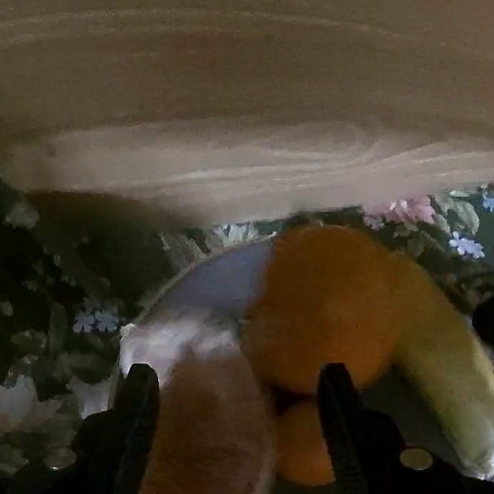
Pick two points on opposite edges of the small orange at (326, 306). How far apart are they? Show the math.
True span ≈ 5.1 cm
Edge pixels: (249, 320), (392, 296)
Span in the image = √((392 - 249)² + (320 - 296)²) = 145 px
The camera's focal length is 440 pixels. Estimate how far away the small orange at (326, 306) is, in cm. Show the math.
Distance = focal length · true span / span in the image = 440 · 5.1 / 145 = 15.5 cm
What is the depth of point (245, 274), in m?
0.20
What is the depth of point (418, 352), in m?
0.17
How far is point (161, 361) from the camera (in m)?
0.15
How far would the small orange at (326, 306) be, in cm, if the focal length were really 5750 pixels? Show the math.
Distance = focal length · true span / span in the image = 5750 · 5.1 / 145 = 202.2 cm
